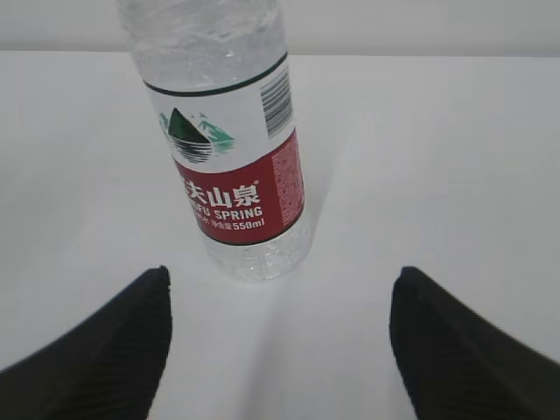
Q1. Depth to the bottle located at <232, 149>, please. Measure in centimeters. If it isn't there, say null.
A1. 18.4cm.

